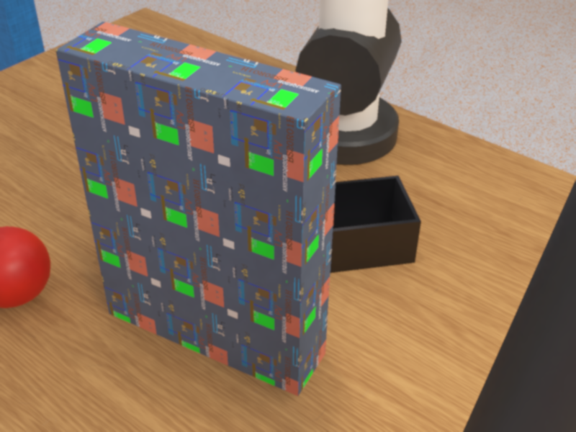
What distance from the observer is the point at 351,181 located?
0.84 meters

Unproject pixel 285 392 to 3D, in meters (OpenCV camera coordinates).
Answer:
(-0.002, 0.160, 0.693)

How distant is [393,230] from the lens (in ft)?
2.60

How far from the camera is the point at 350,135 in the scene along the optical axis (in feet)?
3.14

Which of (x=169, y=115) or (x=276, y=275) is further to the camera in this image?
(x=276, y=275)

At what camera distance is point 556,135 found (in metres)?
2.33

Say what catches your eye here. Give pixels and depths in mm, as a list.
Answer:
- box (208, 196): 593 mm

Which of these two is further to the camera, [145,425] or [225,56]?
[145,425]

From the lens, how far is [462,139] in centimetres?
101.5

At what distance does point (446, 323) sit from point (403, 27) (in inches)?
90.98

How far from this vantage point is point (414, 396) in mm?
691

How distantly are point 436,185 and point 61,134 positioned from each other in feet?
1.62

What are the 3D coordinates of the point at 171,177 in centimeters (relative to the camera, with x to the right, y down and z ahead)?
(-9.2, -3.0, 60.2)

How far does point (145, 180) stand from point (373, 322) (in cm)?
27.9

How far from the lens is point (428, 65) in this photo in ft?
8.78

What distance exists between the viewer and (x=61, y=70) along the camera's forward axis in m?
0.59

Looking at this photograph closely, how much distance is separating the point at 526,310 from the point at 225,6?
287.6 centimetres

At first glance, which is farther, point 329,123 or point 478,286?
point 478,286
